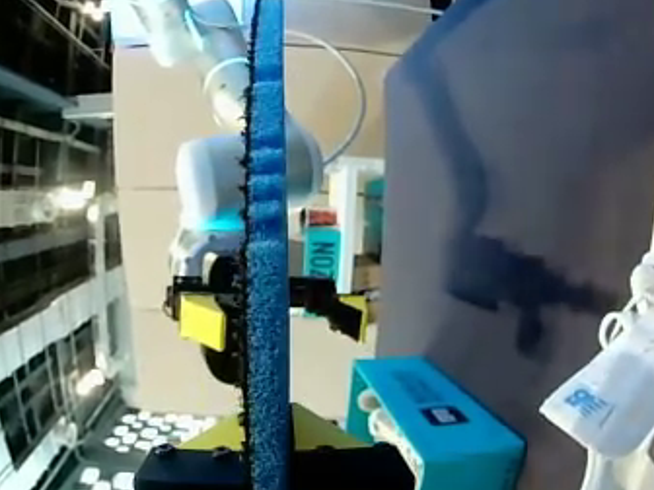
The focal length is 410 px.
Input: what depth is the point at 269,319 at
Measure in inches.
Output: ~2.9 in.
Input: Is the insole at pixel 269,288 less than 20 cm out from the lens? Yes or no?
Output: Yes.
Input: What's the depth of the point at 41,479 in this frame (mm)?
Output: ~5026 mm.
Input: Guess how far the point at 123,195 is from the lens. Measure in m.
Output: ~2.103 m.
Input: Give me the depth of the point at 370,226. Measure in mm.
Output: ~2048 mm.
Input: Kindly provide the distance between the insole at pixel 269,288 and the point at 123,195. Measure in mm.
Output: ~2337 mm.
